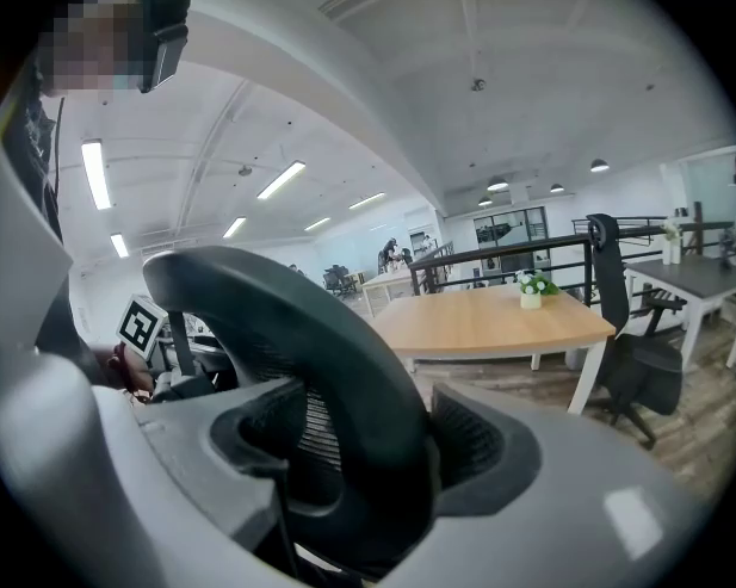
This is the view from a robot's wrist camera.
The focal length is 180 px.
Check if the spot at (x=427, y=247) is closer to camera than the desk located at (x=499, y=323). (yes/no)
no
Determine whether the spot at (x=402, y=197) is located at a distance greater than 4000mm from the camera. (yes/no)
yes
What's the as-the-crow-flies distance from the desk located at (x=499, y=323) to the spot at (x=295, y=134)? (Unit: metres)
4.073m or so.
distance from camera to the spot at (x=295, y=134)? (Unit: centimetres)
The camera is 253.0cm from the spot at (x=295, y=134).
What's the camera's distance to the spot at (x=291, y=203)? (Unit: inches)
About 208.3in.
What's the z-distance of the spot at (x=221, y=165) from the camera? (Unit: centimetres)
Approximately 247.4cm.
